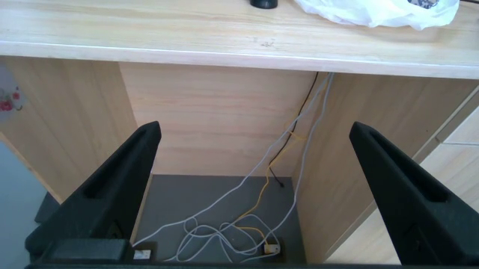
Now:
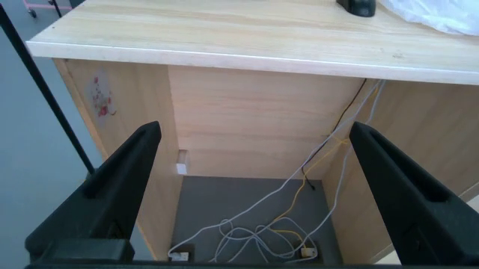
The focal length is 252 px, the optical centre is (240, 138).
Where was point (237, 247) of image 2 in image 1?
[199, 245]
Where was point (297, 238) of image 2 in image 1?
[260, 235]
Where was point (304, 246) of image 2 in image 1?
[266, 242]
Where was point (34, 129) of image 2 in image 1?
hidden
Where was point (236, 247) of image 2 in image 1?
[198, 245]
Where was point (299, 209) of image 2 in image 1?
[266, 206]
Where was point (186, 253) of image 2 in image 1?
[148, 251]
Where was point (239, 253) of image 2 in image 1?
[202, 250]
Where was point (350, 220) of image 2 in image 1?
[311, 217]
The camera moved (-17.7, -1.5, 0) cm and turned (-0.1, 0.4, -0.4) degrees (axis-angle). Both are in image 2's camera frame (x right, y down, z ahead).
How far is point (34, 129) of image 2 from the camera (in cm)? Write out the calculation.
In image 1: hidden, so can't triangulate
Depth by eye ≈ 149.7 cm
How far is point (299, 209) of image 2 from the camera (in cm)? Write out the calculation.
In image 1: (266, 206)
Lens distortion: small
Corrected for the turn = (266, 206) rotated by (0.1, -0.4, 0.4) degrees = (264, 206)
Shift in x = 264 - 299 = -35 px
Pixels from centre = 264 - 240 = 24 px
Depth = (focal length × move right - pixels from centre × move ahead) / shift = (252 × (-17.7) - 24 × 0) / (-35) = (-4460.4 - 0) / (-35) = -4460.4 / (-35) = 127.4 cm
